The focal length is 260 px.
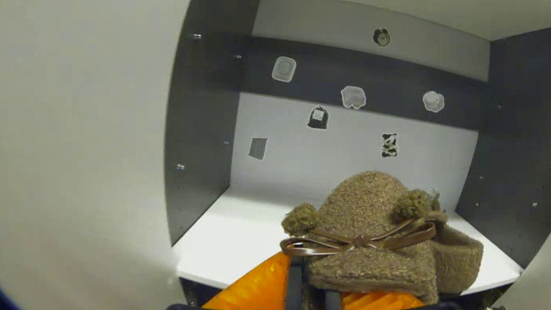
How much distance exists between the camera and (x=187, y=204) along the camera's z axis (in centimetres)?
33.0

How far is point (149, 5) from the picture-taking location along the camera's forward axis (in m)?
0.134

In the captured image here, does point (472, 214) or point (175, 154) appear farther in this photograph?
point (472, 214)

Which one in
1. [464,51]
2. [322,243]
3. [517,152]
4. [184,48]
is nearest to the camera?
[322,243]

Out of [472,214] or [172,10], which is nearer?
[172,10]

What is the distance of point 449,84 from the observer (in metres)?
0.407

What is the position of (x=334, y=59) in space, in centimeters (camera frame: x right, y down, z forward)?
(10.8, -20.1, 43.3)

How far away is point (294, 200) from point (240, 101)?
254mm

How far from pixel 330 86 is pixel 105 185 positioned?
1.359 ft

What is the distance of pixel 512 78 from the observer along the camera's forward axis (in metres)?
0.300

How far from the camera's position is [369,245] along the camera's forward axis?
4.53 inches

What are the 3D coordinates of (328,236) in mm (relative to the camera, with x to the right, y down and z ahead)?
(28, 52, 133)

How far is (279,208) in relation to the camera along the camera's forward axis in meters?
0.472

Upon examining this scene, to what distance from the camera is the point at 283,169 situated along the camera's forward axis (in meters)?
0.520

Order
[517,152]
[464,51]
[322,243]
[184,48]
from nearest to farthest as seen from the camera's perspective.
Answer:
[322,243], [184,48], [517,152], [464,51]

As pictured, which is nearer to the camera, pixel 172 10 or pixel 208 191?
pixel 172 10

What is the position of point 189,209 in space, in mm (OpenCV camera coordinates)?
(-123, 88, 338)

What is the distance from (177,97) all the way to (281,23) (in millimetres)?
301

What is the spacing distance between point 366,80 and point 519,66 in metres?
0.318

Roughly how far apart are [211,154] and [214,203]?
0.116 metres

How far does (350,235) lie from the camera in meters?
0.129

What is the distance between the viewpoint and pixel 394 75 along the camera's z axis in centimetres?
42.4

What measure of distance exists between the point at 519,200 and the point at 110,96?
544 mm
